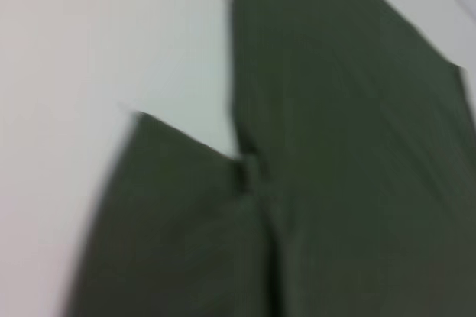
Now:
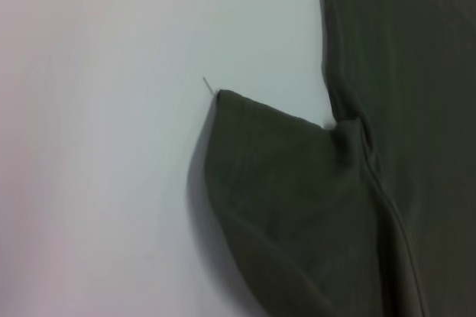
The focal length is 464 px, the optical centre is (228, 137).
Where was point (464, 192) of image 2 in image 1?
[339, 222]
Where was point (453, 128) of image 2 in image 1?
[335, 167]
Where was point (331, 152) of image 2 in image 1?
[230, 180]
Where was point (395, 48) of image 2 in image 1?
[292, 95]
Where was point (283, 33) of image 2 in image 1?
[197, 73]
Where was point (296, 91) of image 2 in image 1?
[204, 124]
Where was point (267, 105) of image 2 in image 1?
[177, 135]
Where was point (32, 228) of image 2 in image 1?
out of view
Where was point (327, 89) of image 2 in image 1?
[231, 125]
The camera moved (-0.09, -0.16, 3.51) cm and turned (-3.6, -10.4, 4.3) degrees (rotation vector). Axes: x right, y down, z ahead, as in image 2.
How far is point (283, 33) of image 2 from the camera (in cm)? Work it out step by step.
In image 1: (197, 73)
Lens distortion: small
Without the rotation = (197, 73) rotated by (3.6, 10.4, -4.3) degrees = (276, 42)
Disparity in y = 42 - 33 = 9 px, too small to triangulate
Depth ≈ 29.3 cm
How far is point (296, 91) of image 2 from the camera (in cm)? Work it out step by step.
In image 1: (204, 124)
Lens distortion: small
Without the rotation = (204, 124) rotated by (3.6, 10.4, -4.3) degrees = (287, 93)
Disparity in x = 287 - 296 = -9 px, too small to triangulate
Depth ≈ 27.5 cm
